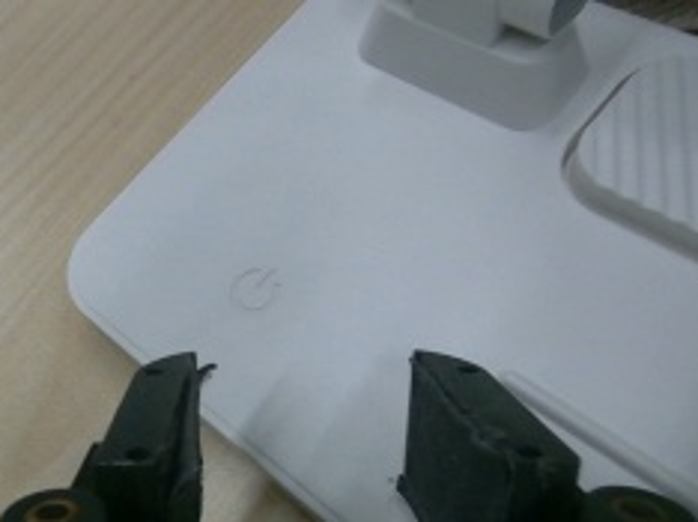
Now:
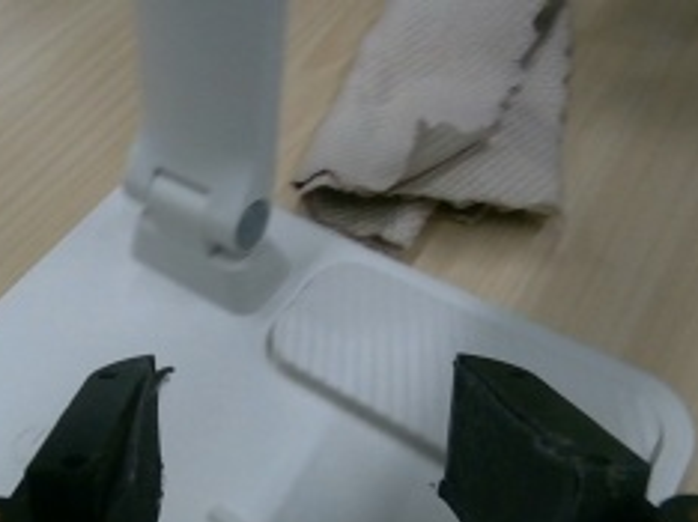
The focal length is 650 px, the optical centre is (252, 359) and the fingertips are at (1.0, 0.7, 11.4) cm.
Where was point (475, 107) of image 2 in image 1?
out of view
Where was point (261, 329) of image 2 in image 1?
[554, 148]
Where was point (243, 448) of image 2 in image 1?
[540, 300]
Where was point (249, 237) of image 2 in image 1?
[561, 14]
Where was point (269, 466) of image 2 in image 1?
[580, 324]
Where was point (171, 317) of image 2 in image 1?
[421, 136]
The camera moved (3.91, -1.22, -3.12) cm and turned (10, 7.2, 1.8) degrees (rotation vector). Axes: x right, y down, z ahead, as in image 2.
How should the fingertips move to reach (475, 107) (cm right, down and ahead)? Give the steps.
Match in image 1: out of view, so can't triangulate
Depth ≈ 22.1 cm
Right of the camera = (x - centre x) · depth / focal length = (475 - 252) · 22.1 / 650 = 7.6 cm
Down from the camera = (y - centre y) · depth / focal length = (107 - 359) · 22.1 / 650 = -8.6 cm
From the fingertips = (right, down, depth) - fingertips = (7.6, -8.6, 22.1) - (1.0, 0.7, 11.4) = (6.6, -9.3, 10.7) cm
Would the fingertips close on that exact spot? no
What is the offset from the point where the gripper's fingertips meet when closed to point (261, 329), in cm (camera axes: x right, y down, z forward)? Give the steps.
Match in image 1: (554, 148)
Lens distortion: small
With the camera's turn undone = (554, 148) rotated by (-10, -7.2, -1.8) degrees = (446, 267)
Shift in x = 446 - 261 = 185 px
Pixels from centre = 446 - 252 = 194 px
Depth = (focal length · move right - pixels from centre · move ahead) / shift = (650 · 3.91 - 194 · (-3.12)) / 185 = (2541.5 - (-605.28)) / 185 = 3146.78 / 185 = 17.0 cm
Right of the camera = (x - centre x) · depth / focal length = (261 - 252) · 17.0 / 650 = 0.2 cm
Down from the camera = (y - centre y) · depth / focal length = (329 - 359) · 17.0 / 650 = -0.8 cm
From the fingertips = (right, down, depth) - fingertips = (0.2, -0.8, 17.0) - (1.0, 0.7, 11.4) = (-0.8, -1.5, 5.6) cm
Would the fingertips close on that exact spot? no
